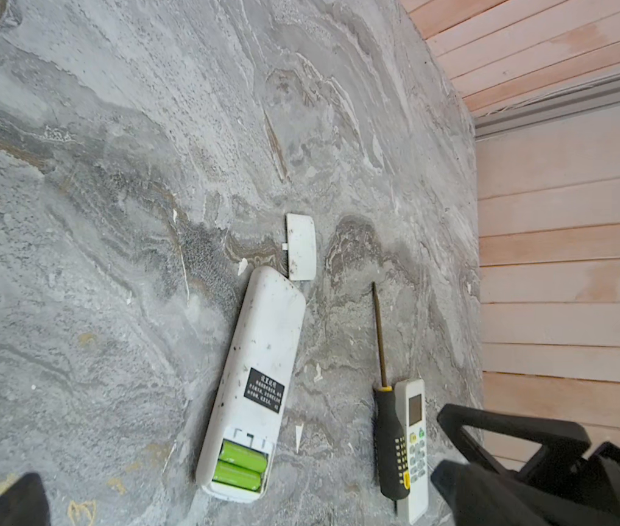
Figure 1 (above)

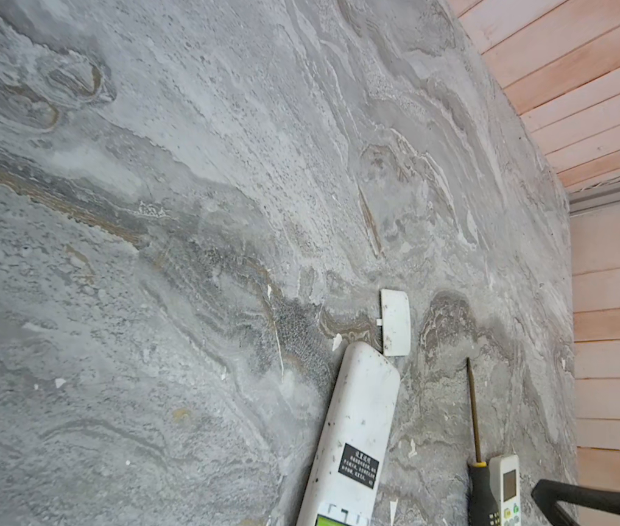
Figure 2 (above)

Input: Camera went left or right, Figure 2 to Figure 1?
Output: Right
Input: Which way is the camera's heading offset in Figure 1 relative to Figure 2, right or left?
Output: Right
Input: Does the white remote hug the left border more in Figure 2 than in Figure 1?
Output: No
